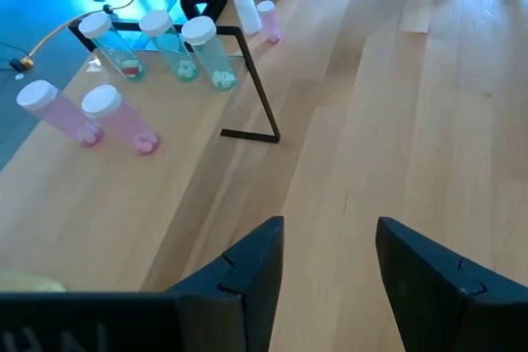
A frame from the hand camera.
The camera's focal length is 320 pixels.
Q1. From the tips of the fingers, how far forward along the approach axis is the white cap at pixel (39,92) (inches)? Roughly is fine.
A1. Counting only the direction the gripper points, the white cap at pixel (39,92) is ahead of the jaw tips by 6 inches.

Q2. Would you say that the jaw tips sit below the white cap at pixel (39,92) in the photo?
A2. Yes.

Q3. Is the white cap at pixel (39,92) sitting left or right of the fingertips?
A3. For alignment with the white cap at pixel (39,92), the direction of travel is left.

